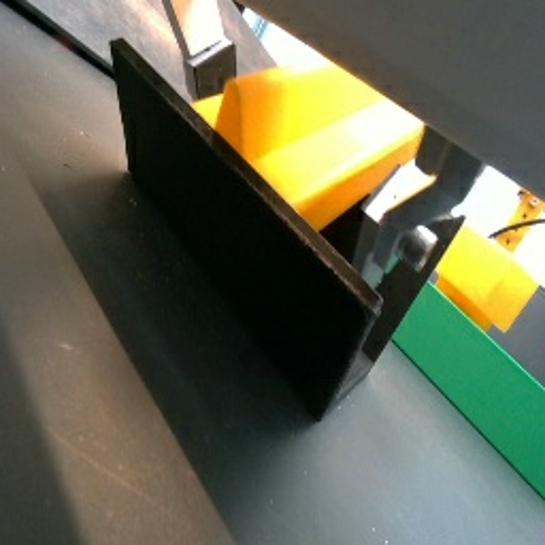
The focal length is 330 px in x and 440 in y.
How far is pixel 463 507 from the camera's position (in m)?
0.134

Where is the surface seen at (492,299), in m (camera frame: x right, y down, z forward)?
(0.186, 0.016, 0.270)

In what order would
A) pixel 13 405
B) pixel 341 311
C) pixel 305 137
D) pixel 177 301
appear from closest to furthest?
pixel 13 405
pixel 341 311
pixel 177 301
pixel 305 137

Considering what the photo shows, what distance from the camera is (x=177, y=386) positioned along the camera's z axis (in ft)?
0.250

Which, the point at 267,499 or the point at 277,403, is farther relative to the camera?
the point at 277,403

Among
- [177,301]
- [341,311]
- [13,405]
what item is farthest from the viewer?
[177,301]

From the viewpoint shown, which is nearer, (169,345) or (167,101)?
(169,345)

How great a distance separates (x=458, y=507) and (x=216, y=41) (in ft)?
0.578

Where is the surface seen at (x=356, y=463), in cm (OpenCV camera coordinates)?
(2.9, 4.5, 10.4)

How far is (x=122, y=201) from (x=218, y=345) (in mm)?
62

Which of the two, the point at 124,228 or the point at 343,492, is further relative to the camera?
the point at 124,228

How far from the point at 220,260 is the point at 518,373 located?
259 mm

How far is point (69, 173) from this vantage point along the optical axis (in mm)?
114

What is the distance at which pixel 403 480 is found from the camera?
0.386 ft

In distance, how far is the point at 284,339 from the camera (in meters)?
0.104

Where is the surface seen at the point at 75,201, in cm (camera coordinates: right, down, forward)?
(-6.0, -1.7, 10.4)

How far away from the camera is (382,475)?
0.109 meters

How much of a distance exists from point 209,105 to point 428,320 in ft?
0.784

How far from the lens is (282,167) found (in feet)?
0.387

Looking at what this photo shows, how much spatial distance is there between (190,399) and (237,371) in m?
0.023

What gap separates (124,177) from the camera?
147 millimetres

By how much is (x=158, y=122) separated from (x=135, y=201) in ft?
0.103

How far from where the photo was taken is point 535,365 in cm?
47.8
